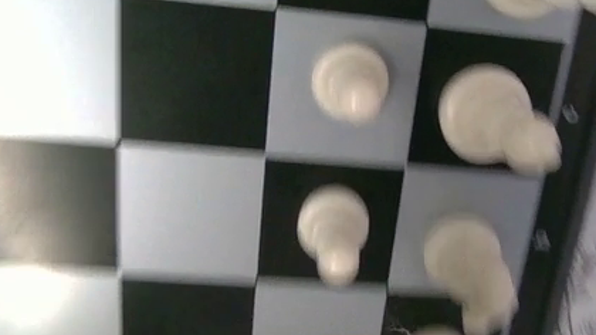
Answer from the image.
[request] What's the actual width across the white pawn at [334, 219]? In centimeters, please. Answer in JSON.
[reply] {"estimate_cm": 1.6}
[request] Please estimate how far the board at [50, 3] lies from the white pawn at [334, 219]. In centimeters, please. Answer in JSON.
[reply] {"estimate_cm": 7.3}
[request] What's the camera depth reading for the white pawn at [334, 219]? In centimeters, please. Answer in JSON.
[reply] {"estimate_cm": 13.6}
